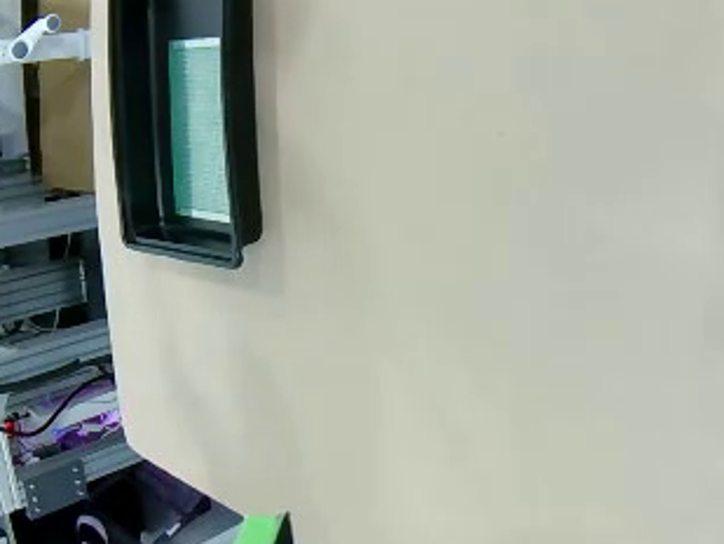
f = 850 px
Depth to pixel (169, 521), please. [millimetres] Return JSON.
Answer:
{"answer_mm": 2442}
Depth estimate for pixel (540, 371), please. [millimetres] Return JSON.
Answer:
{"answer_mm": 395}
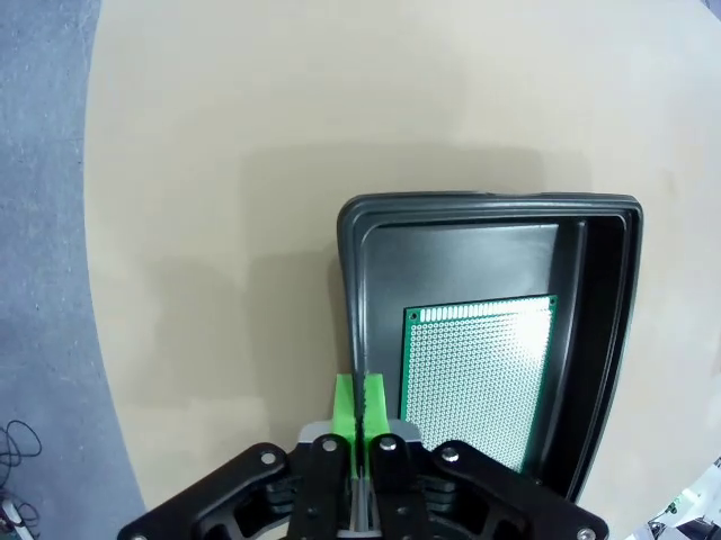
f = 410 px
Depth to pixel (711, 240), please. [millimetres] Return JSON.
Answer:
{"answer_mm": 252}
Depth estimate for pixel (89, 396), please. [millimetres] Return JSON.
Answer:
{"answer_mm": 929}
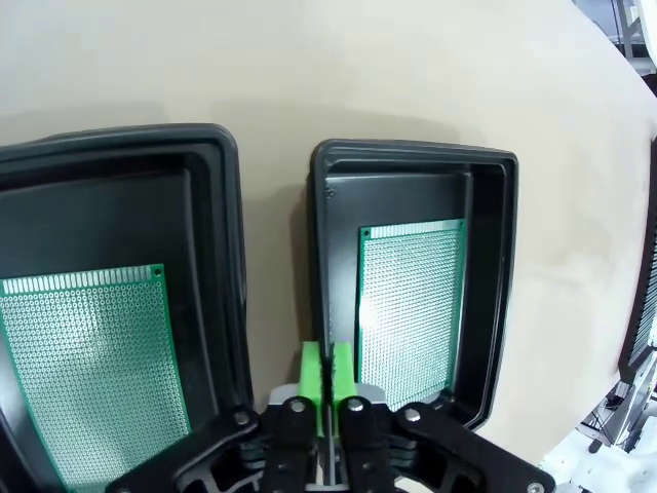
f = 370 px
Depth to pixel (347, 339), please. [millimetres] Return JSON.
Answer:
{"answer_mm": 181}
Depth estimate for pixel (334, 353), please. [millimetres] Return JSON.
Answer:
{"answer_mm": 139}
